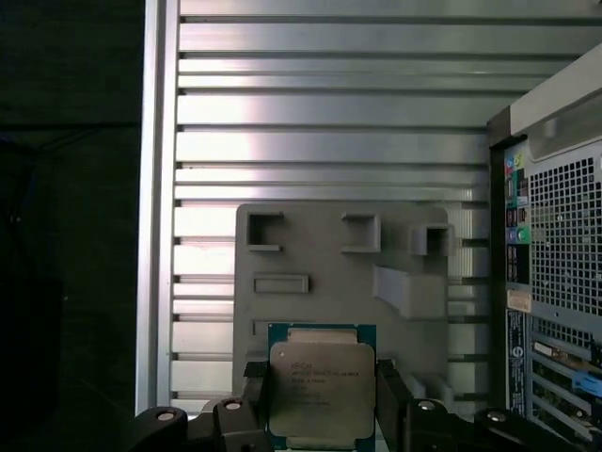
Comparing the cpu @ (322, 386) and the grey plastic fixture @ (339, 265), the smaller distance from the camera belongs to the cpu.
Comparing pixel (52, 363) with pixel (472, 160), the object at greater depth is pixel (52, 363).
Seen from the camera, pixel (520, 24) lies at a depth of 0.40 m.
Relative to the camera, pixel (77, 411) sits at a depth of 1.21 m.
